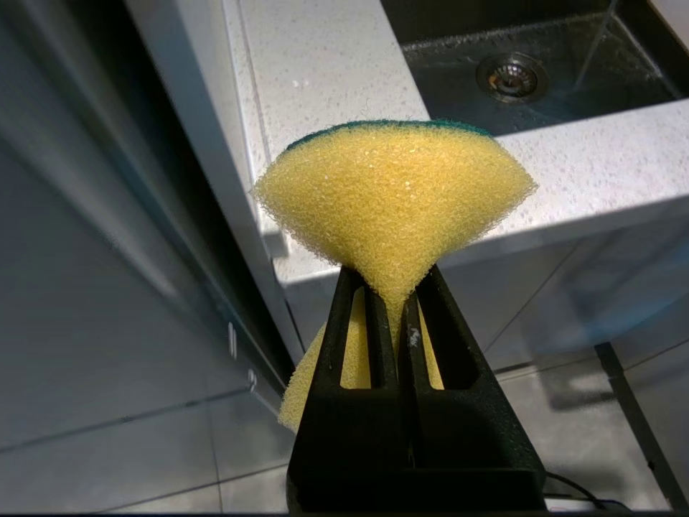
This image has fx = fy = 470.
which nearer the spot at pixel (x=11, y=377) or the spot at pixel (x=524, y=265): the spot at pixel (x=11, y=377)
camera distance difference the spot at pixel (x=212, y=439) vs the spot at pixel (x=552, y=169): 13.0 centimetres
depth separation the spot at pixel (x=165, y=249) to the spot at pixel (x=685, y=468): 72.2 centimetres
the spot at pixel (x=514, y=393) distance from lens: 114.2 centimetres
d(the spot at pixel (x=212, y=439), the spot at pixel (x=11, y=377)): 33.1 centimetres
